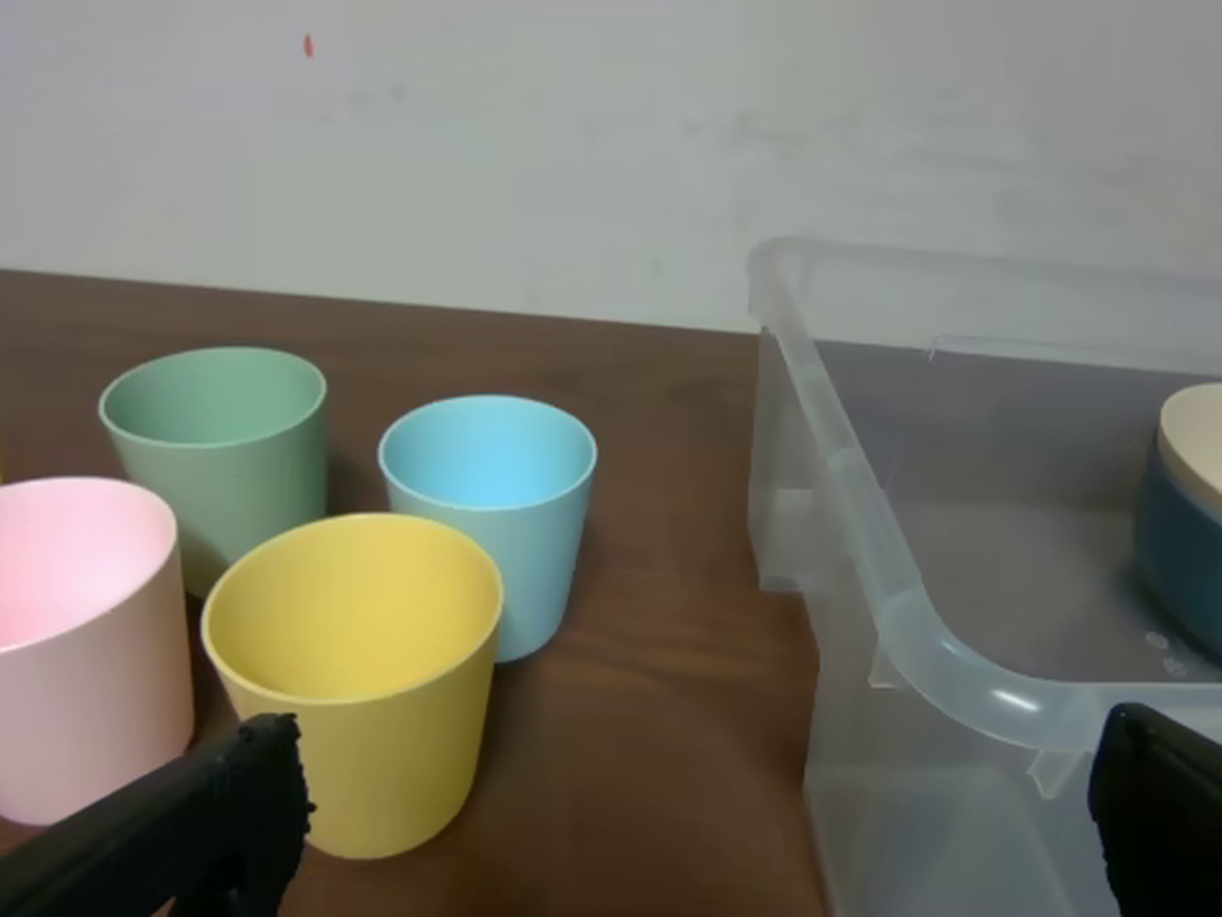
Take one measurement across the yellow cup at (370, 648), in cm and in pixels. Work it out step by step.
Real size ≈ 10.2 cm
Edges: (303, 526), (460, 809)
Size in the image = √((460 − 303)² + (809 − 526)²) = 324 px
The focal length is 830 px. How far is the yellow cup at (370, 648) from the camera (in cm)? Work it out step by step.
Depth = focal length × real size / size in the image = 830 × 10.2 / 324 = 26.1 cm
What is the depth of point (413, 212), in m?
0.571
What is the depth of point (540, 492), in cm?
33.3
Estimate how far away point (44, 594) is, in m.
0.263
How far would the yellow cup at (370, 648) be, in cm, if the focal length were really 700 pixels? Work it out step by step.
Depth = focal length × real size / size in the image = 700 × 10.2 / 324 = 22.0 cm
